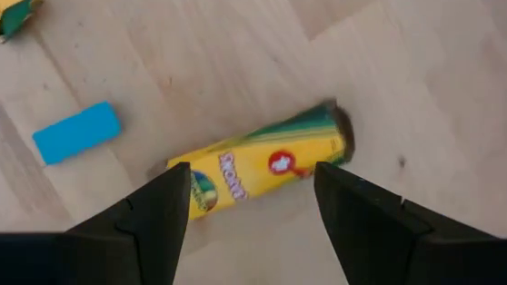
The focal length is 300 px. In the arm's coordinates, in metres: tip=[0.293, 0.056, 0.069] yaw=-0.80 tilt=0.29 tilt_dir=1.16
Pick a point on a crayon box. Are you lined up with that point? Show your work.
Crayon box: at (263, 169)
Going straight down, the gripper lands at: (255, 149)
Offset right in the image ≈ 0.005 m
Offset up in the image ≈ -0.011 m
Image right, in the arm's axes = (cos(yaw), sin(yaw)) = (cos(-0.80), sin(-0.80)) = (0.697, -0.717)
Image up, in the arm's axes = (-sin(yaw), cos(yaw)) = (0.717, 0.697)
Move = offset right * image right + offset up * image up = 0.005 * (0.697, -0.717) + (-0.011) * (0.717, 0.697) = (-0.004, -0.011) m
Goal = tip + move = (0.293, 0.056) + (-0.004, -0.011) = (0.289, 0.045) m
Length of the move = sqrt((-0.004)^2 + (-0.011)^2) = 0.012 m
Lined up (within 0.02 m)? 0.012 < 0.02, so yes
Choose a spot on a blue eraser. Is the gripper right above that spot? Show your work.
Blue eraser: at (77, 132)
Going straight down, the gripper lands at: (255, 149)
Offset right in the image ≈ -0.105 m
Offset up in the image ≈ 0.007 m
Image right, in the arm's axes = (cos(yaw), sin(yaw)) = (cos(-0.80), sin(-0.80)) = (0.697, -0.717)
Image up, in the arm's axes = (-sin(yaw), cos(yaw)) = (0.717, 0.697)
Move = offset right * image right + offset up * image up = -0.105 * (0.697, -0.717) + 0.007 * (0.717, 0.697) = (-0.068, 0.080) m
Goal = tip + move = (0.293, 0.056) + (-0.068, 0.080) = (0.225, 0.136) m
Length of the move = sqrt((-0.068)^2 + 0.080^2) = 0.105 m
Lined up (within 0.02 m)? 0.105 >= 0.02, so no
